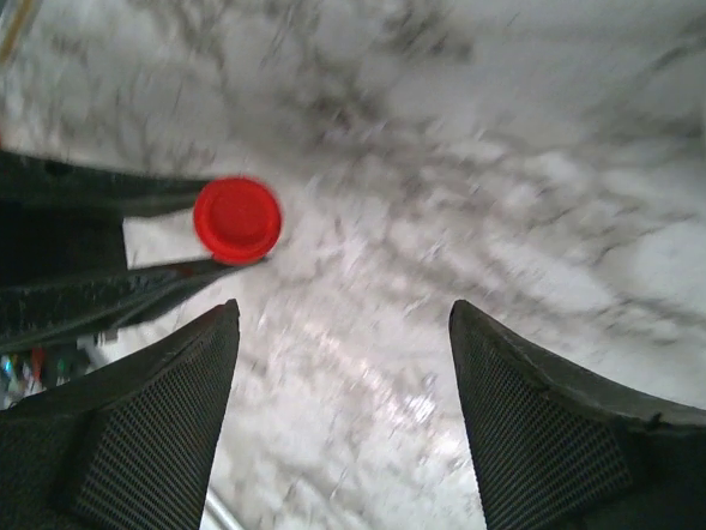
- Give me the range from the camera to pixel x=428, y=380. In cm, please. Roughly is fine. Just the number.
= 30
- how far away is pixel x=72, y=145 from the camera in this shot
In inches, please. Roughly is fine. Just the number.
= 19
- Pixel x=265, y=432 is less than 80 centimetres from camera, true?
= Yes.
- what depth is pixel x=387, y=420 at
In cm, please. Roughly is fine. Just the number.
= 32
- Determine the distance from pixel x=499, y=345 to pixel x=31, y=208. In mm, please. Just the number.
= 171
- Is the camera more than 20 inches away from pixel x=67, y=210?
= No.
